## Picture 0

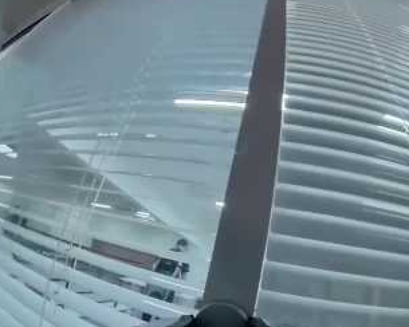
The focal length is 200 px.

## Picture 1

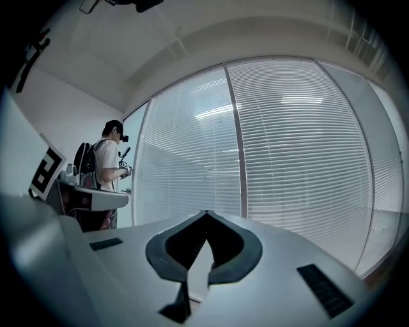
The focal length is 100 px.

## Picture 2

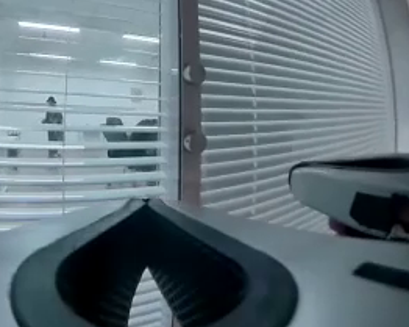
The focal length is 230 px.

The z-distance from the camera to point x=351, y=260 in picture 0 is 112 millimetres.
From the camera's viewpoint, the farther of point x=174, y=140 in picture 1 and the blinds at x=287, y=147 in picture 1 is point x=174, y=140 in picture 1.
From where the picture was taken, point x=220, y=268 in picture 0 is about 112 millimetres away.
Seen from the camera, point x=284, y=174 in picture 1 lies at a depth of 458 millimetres.
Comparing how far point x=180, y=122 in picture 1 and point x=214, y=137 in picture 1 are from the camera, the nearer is point x=214, y=137 in picture 1.
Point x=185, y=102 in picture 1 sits 922 millimetres from the camera.
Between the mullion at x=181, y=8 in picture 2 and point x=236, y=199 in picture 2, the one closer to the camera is the mullion at x=181, y=8 in picture 2.
